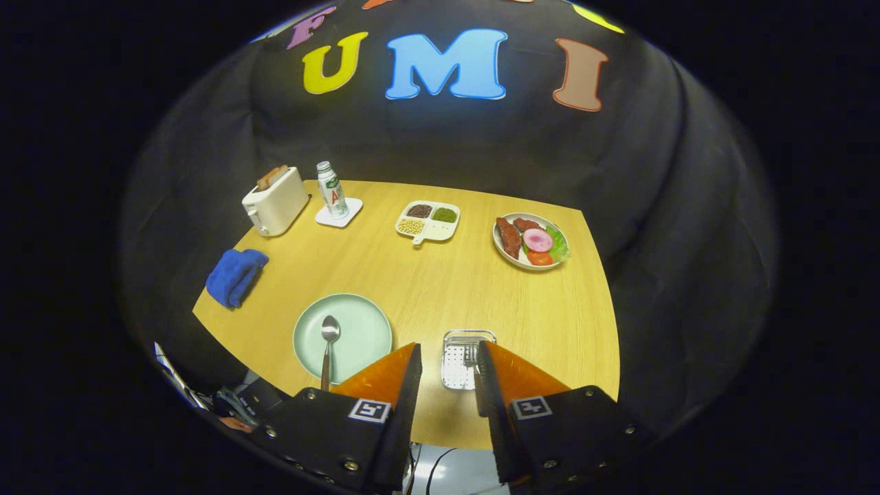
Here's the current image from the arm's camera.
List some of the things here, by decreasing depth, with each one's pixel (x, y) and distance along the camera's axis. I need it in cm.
white square coaster: [323, 217], 60.9 cm
white divided plate: [434, 230], 56.6 cm
white bottle: [328, 182], 51.9 cm
white toaster: [273, 210], 49.9 cm
red tomato slice: [536, 258], 49.0 cm
light green plate: [365, 337], 36.6 cm
metal spoon: [331, 329], 36.1 cm
metal tray: [460, 346], 34.4 cm
metal fork: [470, 350], 34.3 cm

